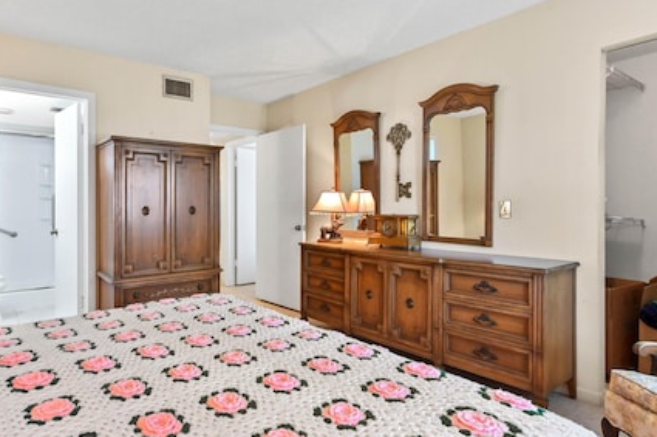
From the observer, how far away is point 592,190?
2.83m

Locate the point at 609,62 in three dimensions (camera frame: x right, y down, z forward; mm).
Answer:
(2182, -1237, 3761)

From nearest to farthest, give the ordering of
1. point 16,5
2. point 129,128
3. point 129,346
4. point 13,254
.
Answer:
1. point 129,346
2. point 16,5
3. point 129,128
4. point 13,254

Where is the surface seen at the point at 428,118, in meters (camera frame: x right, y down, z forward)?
(0.78, -0.81, 3.58)

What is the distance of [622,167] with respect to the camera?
391 cm

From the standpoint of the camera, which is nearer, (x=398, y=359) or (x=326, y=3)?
(x=398, y=359)

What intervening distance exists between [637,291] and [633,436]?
159 cm

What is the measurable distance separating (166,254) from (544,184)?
2790 mm

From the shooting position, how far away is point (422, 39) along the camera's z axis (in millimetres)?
3464

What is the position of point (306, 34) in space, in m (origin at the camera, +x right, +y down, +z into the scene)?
(-0.19, -1.40, 3.23)

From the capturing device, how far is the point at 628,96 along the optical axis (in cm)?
386

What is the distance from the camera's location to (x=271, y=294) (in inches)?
196

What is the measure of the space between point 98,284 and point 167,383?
2.69 metres

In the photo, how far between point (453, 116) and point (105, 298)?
10.3 feet

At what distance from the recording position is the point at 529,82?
10.1 ft

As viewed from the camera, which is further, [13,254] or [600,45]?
[13,254]

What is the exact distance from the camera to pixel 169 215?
3.31 meters

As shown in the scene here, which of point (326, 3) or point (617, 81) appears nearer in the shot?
point (326, 3)

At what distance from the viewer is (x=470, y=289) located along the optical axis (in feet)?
9.33

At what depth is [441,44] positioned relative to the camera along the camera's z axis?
350 centimetres

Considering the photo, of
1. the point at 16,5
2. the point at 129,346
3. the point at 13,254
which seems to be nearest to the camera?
the point at 129,346

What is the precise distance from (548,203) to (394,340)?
4.53 ft

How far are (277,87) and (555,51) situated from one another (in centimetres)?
257
